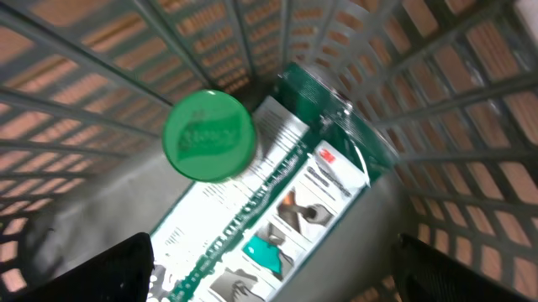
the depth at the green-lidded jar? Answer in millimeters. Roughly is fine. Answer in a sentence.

The depth is 192 millimetres.

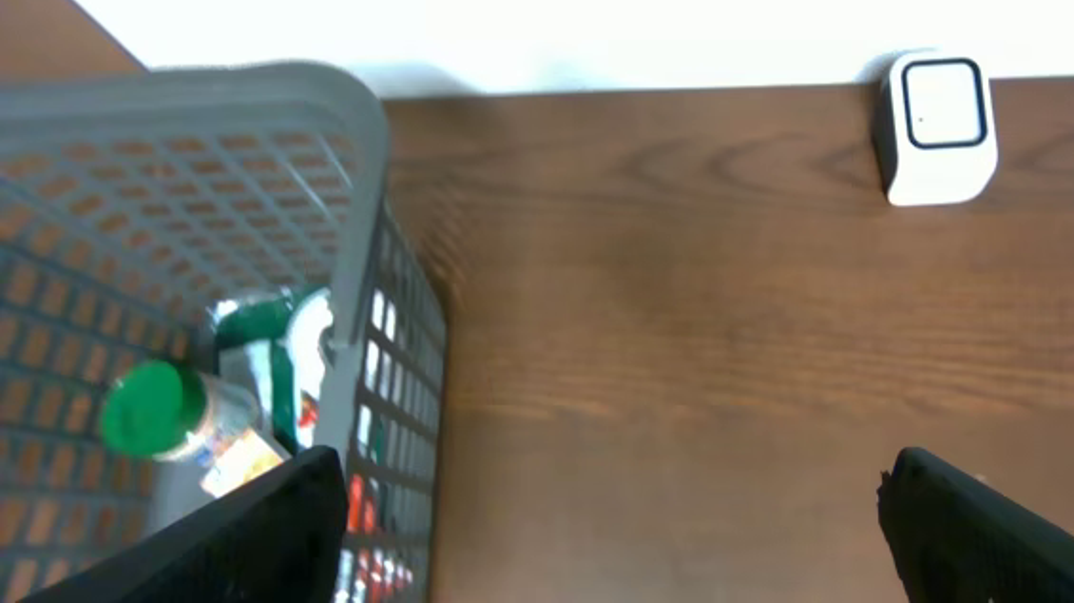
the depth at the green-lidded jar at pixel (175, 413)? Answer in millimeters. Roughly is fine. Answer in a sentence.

The depth is 440 millimetres.

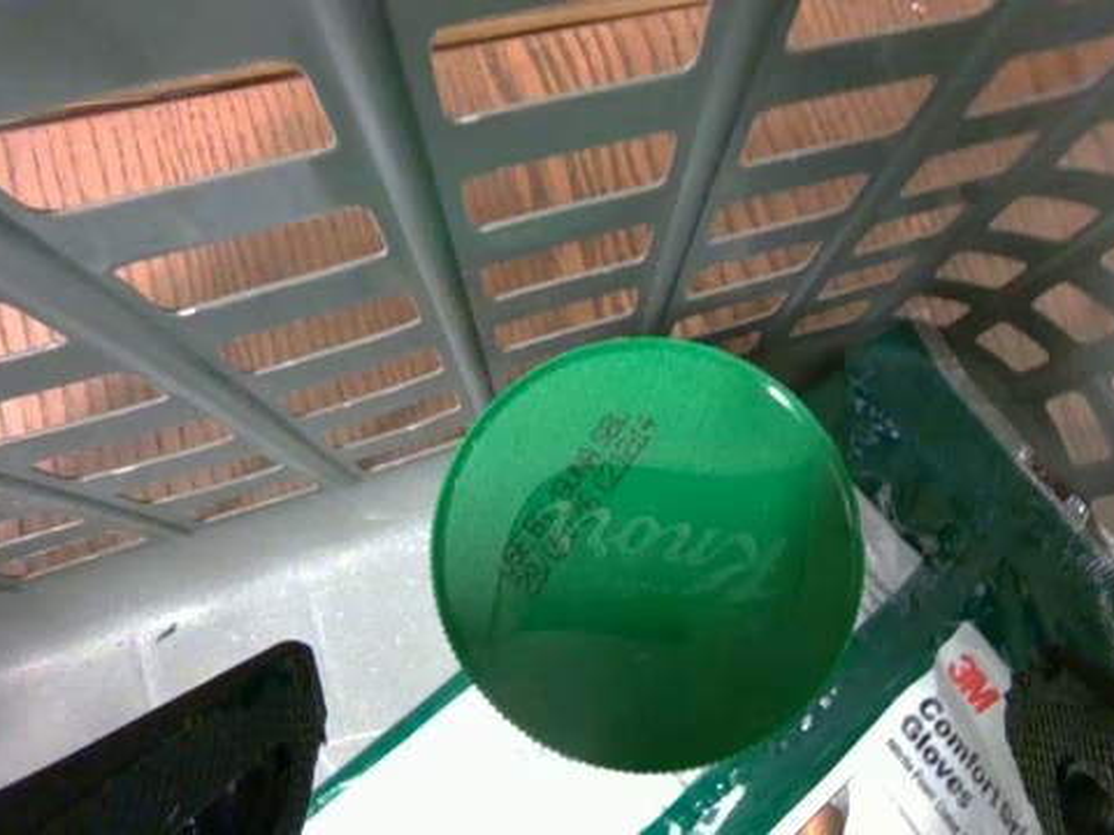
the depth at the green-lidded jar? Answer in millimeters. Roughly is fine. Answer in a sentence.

The depth is 114 millimetres.

